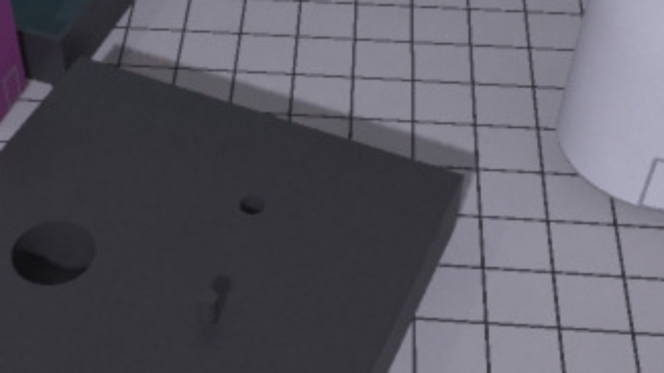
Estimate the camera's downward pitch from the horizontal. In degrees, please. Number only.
46

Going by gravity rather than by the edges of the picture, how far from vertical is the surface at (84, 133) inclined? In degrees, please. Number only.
90

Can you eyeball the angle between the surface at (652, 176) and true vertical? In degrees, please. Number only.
0

